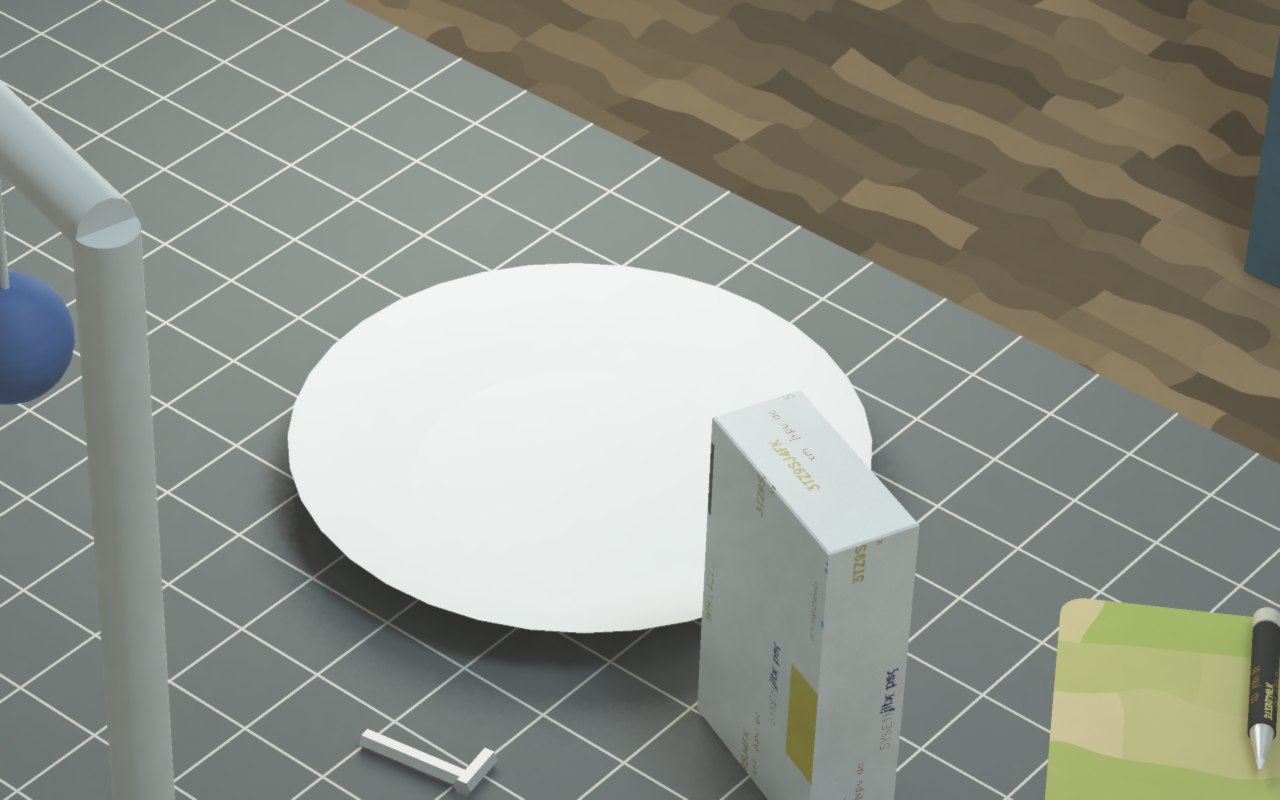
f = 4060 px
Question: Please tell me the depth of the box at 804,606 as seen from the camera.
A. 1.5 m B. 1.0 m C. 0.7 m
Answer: A. 1.5 m

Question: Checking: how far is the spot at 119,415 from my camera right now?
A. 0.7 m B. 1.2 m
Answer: B. 1.2 m

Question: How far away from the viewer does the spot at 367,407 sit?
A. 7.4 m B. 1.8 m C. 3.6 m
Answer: B. 1.8 m

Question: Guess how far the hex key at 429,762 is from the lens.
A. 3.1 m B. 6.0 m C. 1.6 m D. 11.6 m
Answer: C. 1.6 m

